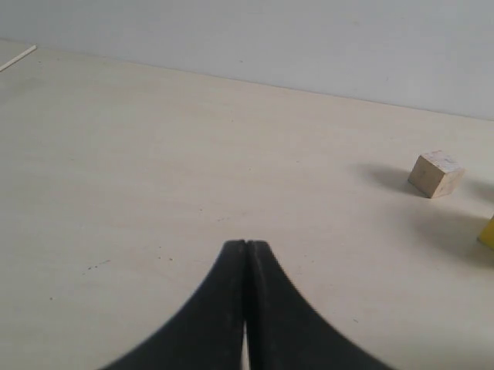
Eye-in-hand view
The real width of the small greyish-beige cube seen at (436, 173) is roughly 55 millimetres.
The depth of the yellow cube seen at (486, 237) is 401 millimetres.
